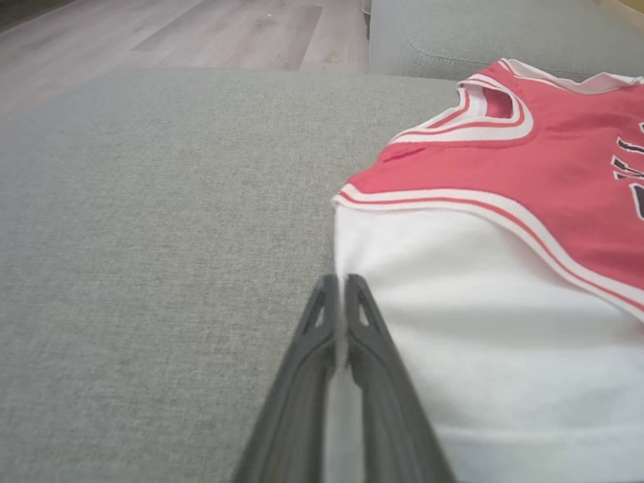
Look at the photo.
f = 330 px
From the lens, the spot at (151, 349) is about 13 centimeters away.
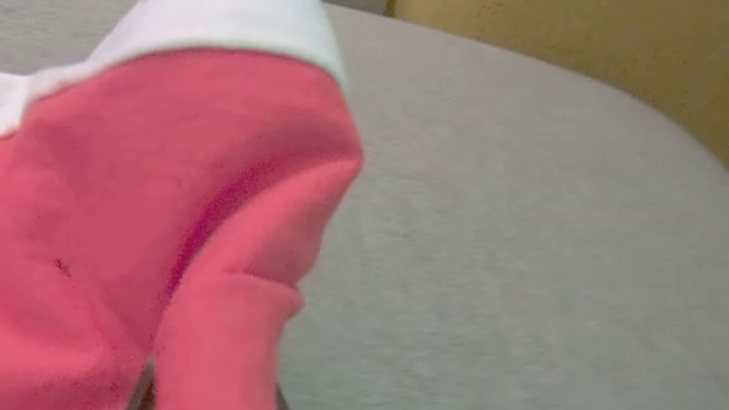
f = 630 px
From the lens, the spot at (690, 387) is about 24 centimeters away.
